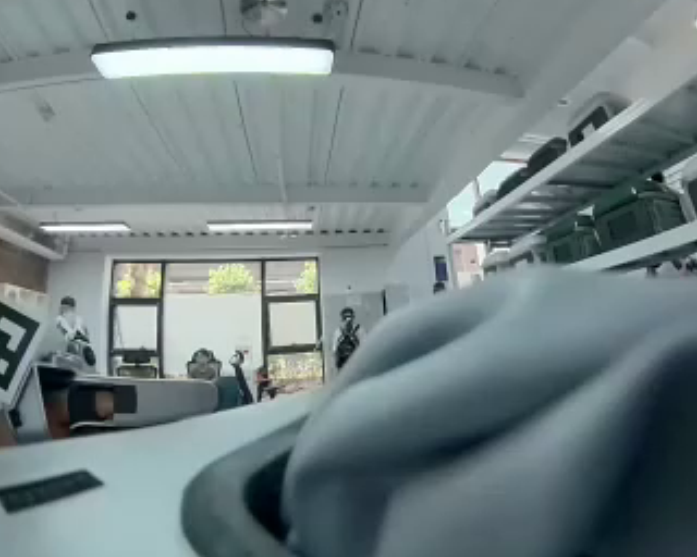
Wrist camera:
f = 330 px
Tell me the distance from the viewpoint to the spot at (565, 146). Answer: About 1.20 meters
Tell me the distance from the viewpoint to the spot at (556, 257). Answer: About 1.33 meters
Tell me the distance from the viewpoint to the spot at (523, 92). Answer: About 1.77 meters
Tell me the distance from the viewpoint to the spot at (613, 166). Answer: About 1.08 meters
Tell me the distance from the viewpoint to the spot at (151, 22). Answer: About 1.36 meters
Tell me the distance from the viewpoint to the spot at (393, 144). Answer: About 2.75 meters
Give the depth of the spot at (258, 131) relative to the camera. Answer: About 2.48 meters
